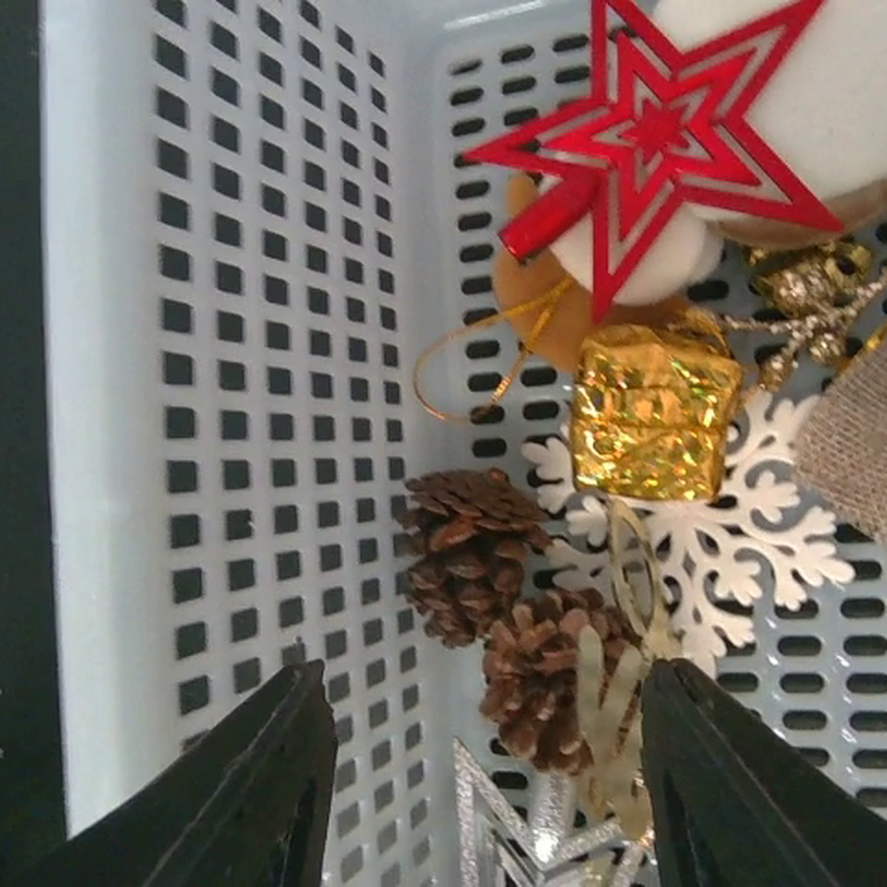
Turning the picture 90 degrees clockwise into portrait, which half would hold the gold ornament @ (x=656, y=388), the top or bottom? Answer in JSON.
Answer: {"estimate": "bottom"}
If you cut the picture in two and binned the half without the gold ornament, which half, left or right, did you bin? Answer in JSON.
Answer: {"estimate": "left"}
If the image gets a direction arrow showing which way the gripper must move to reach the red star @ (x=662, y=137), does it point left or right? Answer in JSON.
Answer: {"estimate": "right"}
